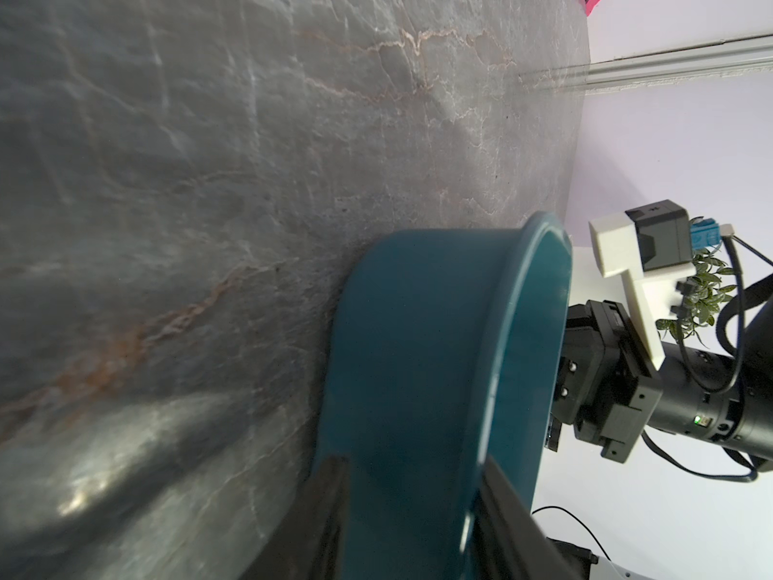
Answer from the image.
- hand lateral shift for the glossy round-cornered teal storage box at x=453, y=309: Right by 0.6 in
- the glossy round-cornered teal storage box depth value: 3.8 in
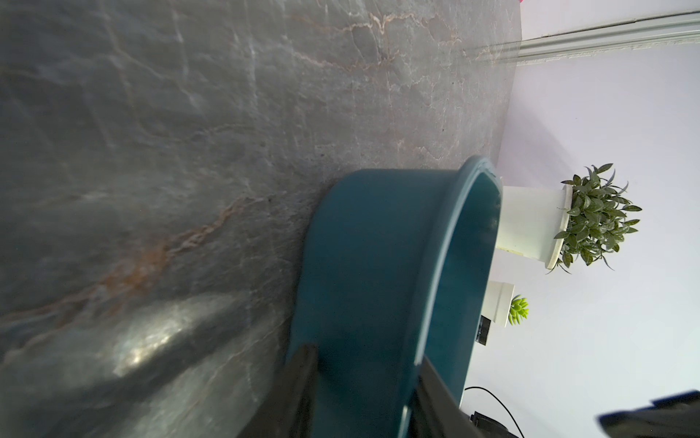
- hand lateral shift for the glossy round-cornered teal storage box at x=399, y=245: Right by 0.6 in
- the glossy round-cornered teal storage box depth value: 3.3 in
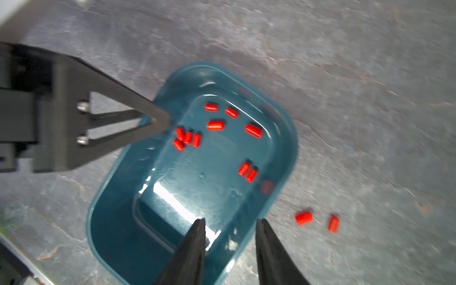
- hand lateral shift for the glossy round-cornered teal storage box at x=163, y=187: Left by 3.8 in
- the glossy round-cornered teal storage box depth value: 9.4 in
